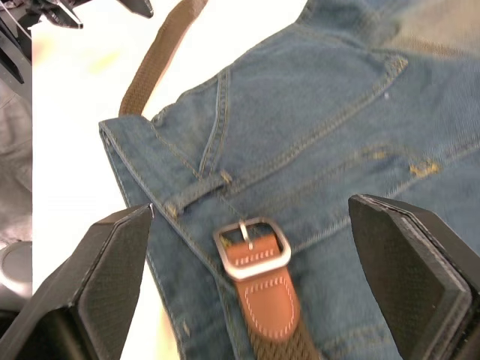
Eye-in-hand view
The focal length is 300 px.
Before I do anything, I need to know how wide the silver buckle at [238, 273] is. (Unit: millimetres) 40 mm
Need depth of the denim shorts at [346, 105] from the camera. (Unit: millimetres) 248 mm
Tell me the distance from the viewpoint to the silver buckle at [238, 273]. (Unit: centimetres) 15.9 cm
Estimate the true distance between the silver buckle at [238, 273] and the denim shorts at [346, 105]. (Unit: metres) 0.169 m
